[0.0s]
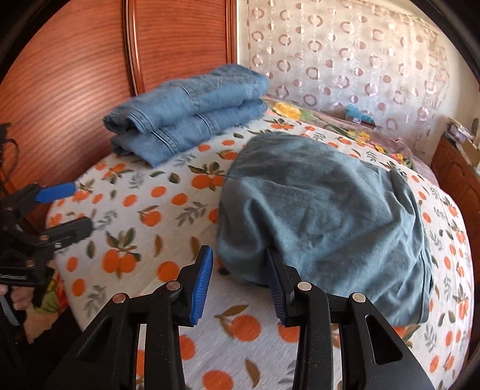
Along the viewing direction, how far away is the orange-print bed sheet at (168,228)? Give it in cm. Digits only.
19.6
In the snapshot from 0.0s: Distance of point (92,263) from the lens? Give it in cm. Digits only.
15.7
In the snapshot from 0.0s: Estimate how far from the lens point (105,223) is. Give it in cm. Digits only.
19.5
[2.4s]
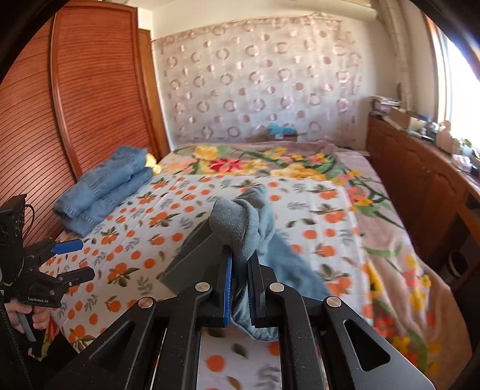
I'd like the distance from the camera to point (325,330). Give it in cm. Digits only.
6.0
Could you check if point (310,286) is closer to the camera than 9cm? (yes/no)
no
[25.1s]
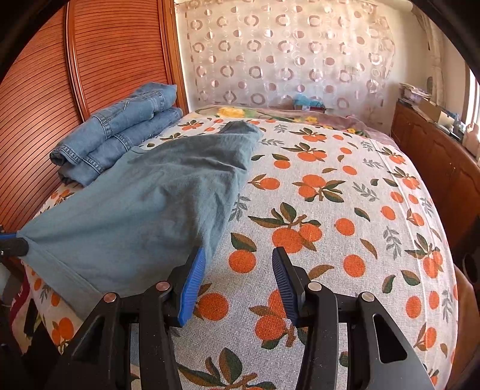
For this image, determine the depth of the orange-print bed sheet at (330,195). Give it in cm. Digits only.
20.1
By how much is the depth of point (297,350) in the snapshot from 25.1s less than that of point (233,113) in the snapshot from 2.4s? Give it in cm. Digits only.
194.5
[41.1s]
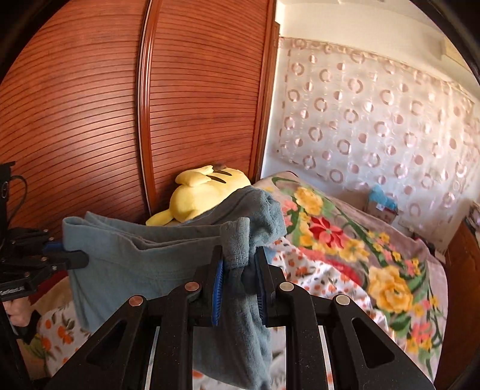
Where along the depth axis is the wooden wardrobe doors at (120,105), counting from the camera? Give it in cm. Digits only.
61.4
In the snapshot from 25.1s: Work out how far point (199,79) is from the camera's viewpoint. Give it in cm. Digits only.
194.2
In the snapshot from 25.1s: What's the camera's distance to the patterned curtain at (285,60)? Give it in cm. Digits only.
152.9
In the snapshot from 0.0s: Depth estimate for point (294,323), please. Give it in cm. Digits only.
6.7
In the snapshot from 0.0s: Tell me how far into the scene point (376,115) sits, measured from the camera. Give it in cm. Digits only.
137.8
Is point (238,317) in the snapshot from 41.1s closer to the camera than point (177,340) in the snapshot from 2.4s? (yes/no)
no
